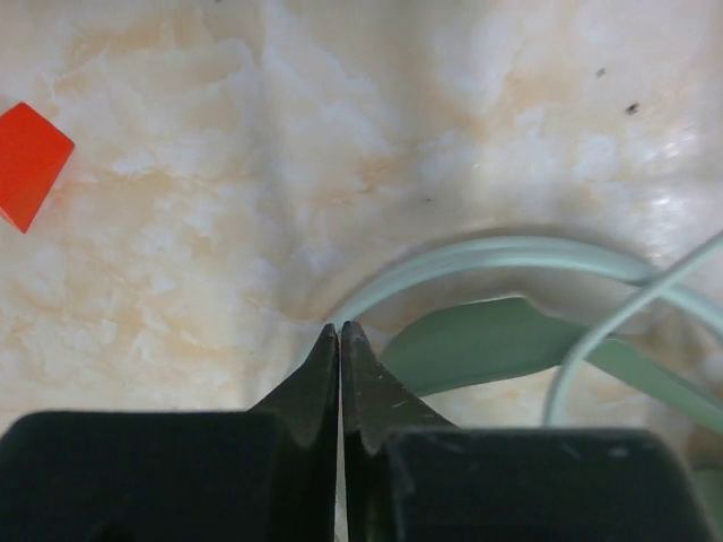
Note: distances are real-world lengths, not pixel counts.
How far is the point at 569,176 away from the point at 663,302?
6.0 centimetres

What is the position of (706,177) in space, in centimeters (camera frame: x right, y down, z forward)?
(11.4, -3.1, 16.4)

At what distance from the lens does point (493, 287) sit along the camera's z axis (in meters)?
0.19

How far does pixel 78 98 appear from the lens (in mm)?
175

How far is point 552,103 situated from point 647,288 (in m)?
0.07

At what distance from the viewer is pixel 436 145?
0.555 ft

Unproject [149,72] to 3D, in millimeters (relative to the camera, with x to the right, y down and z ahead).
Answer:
(-75, -71, 170)

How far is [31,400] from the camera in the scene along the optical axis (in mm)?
231

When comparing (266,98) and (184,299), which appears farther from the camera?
(184,299)

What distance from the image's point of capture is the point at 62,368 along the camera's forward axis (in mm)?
222

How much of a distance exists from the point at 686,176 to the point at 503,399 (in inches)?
4.12

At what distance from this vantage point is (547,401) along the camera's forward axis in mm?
193

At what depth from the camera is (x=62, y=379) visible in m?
0.22

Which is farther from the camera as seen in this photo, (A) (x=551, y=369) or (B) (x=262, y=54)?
(A) (x=551, y=369)

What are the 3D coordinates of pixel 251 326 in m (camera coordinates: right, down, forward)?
(-0.046, 0.023, 0.203)

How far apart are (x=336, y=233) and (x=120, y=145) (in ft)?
0.29

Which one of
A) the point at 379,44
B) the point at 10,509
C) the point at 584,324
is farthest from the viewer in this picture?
the point at 584,324

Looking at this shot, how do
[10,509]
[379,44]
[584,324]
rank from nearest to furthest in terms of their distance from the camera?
[10,509], [379,44], [584,324]

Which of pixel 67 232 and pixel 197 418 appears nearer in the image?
pixel 197 418

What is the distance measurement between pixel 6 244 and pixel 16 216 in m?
0.03

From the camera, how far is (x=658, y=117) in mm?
159

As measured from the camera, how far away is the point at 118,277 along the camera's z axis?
0.20 metres

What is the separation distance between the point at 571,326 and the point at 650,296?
27 mm
